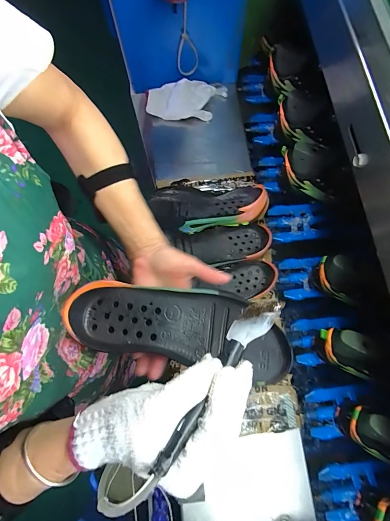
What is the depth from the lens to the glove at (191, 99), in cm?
81.0
